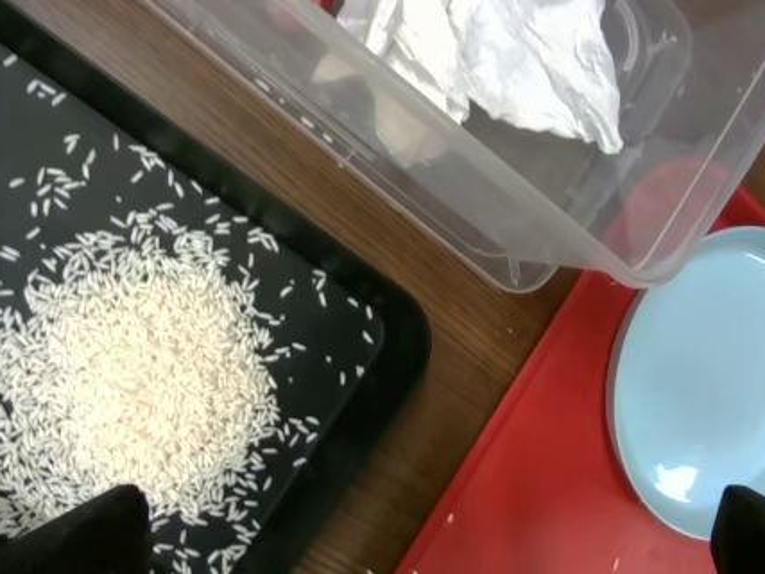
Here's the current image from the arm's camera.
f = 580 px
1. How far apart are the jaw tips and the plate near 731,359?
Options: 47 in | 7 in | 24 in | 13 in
13 in
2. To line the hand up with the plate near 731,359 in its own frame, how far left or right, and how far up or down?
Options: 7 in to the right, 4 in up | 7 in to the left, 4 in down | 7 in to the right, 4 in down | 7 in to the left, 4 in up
7 in to the right, 4 in down
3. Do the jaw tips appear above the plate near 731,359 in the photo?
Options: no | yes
no
